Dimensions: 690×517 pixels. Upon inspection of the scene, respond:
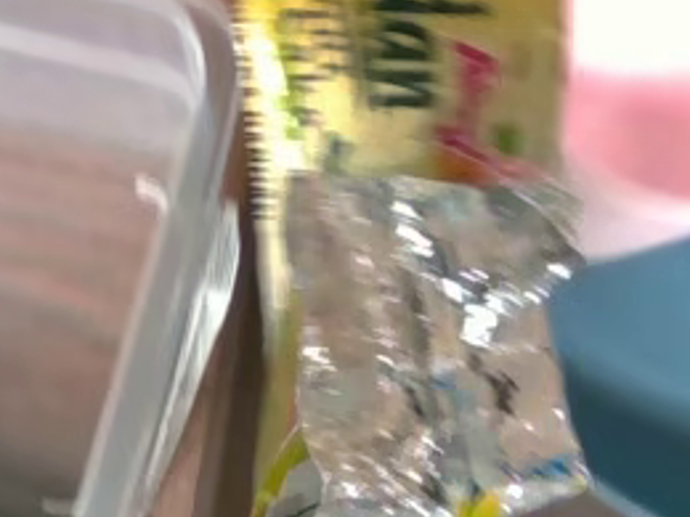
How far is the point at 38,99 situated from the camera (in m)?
0.27

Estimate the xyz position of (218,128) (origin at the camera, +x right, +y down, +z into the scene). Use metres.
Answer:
(-0.024, -0.025, 0.164)

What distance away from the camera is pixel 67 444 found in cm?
24.2

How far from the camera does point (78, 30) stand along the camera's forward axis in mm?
184

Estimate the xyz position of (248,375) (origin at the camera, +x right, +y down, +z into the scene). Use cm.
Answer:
(-2.8, 3.4, 24.8)

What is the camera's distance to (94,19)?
17.8 cm

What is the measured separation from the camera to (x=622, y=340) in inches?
10.06

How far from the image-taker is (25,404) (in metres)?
0.24

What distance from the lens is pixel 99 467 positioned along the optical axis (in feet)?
0.47

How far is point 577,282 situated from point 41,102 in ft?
0.57

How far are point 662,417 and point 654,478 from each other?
33 mm

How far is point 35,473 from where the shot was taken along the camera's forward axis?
0.24 m

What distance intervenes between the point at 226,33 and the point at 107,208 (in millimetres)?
110

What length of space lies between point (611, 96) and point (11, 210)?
174 millimetres

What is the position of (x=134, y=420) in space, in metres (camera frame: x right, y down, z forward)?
(-0.037, 0.028, 0.148)

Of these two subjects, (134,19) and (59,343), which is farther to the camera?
(59,343)

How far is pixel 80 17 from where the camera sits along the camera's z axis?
0.18 metres

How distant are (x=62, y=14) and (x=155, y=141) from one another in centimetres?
8.9

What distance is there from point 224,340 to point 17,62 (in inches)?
4.55
